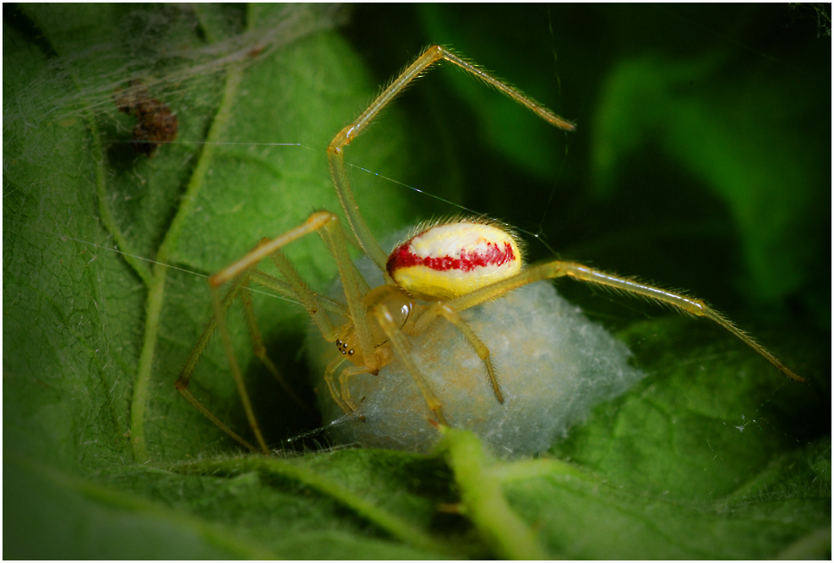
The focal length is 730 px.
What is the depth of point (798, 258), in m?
0.023
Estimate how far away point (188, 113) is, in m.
0.025
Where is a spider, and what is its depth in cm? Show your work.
Pixel: (408, 278)
Edges: (214, 312), (716, 312)
Span in pixels = 716 - 214 = 502 px
Actual span ≈ 1.6 cm
Distance from the camera = focal length · actual span / span in pixels = 730 · 1.6 / 502 = 2.3 cm
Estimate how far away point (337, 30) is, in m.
0.027
